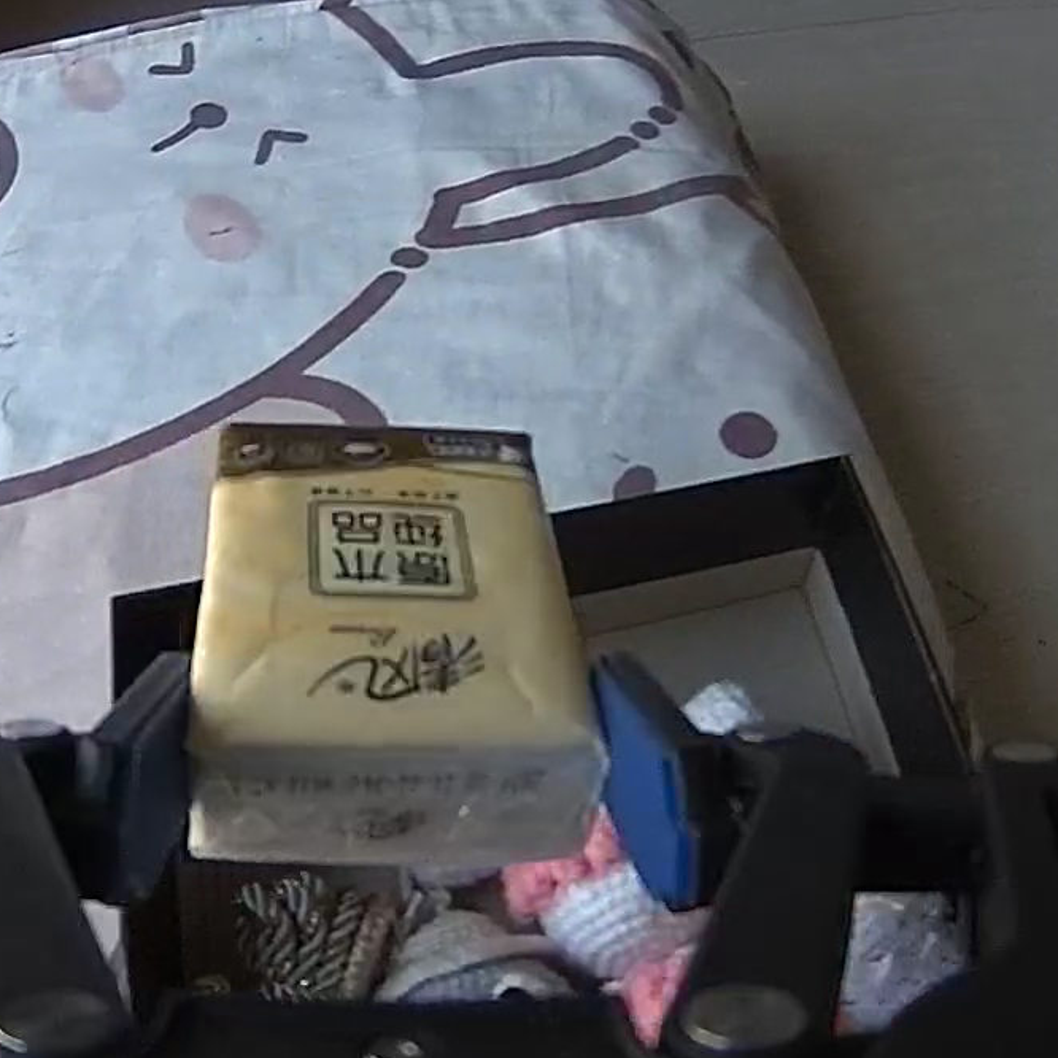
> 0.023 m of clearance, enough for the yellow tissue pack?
No.
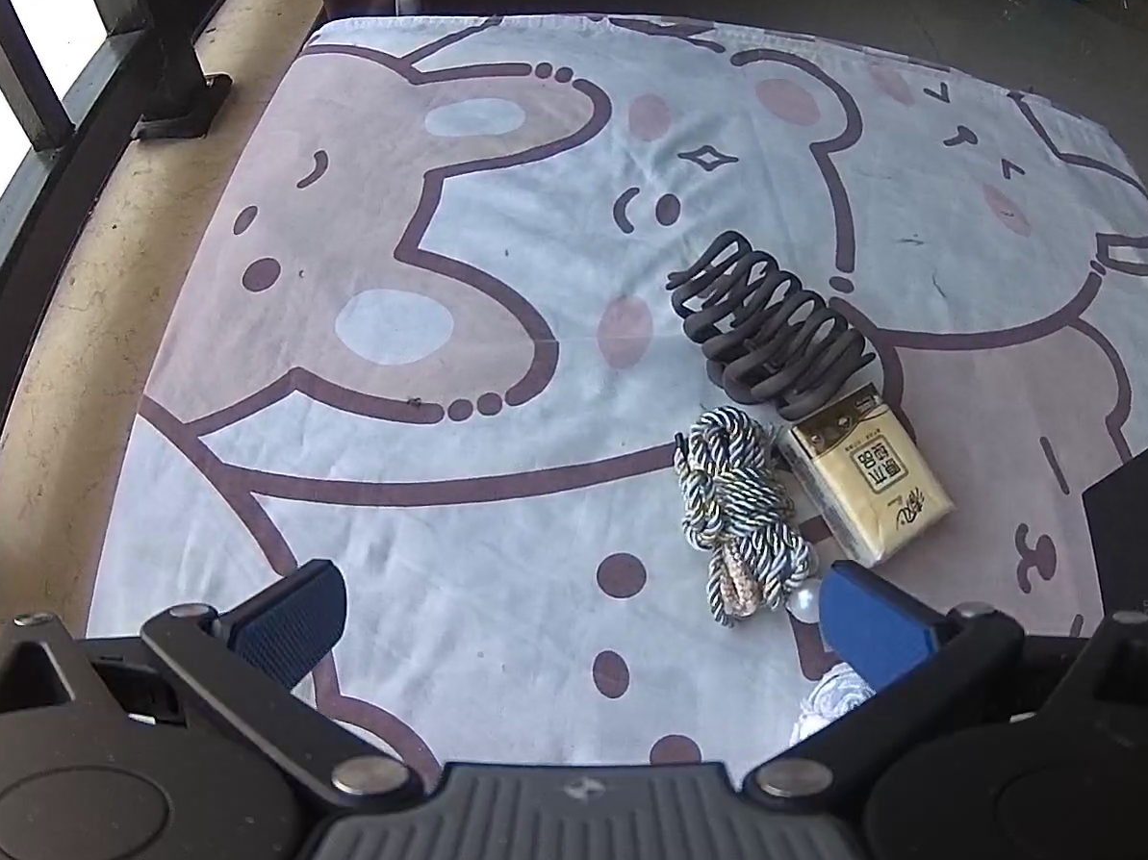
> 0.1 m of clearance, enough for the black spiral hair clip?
Yes.
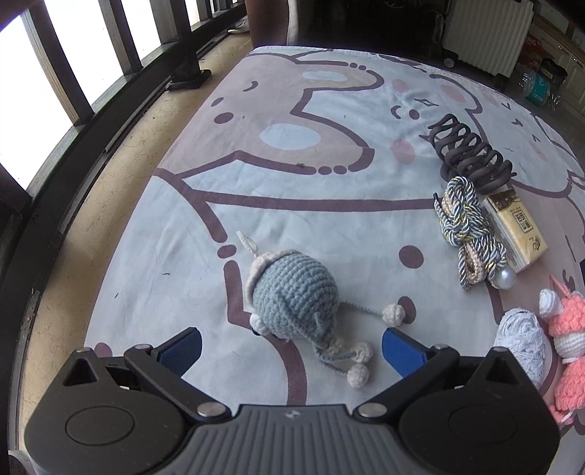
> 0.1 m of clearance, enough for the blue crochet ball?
Yes.
